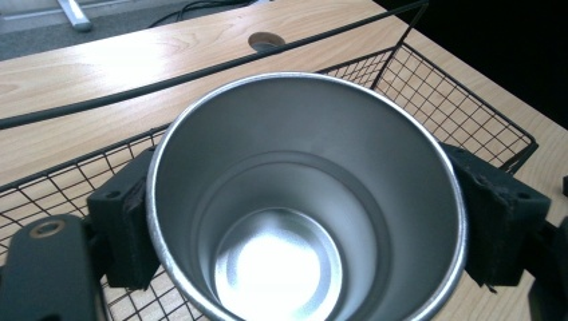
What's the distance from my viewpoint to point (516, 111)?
I'd estimate 15 inches.

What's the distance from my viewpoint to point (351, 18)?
I'd estimate 18 inches.

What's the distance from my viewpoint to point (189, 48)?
I'd estimate 13 inches.

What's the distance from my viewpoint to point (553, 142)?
I'd estimate 14 inches.

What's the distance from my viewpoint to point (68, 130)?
I'd estimate 10 inches.

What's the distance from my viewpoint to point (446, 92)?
I'd estimate 15 inches.

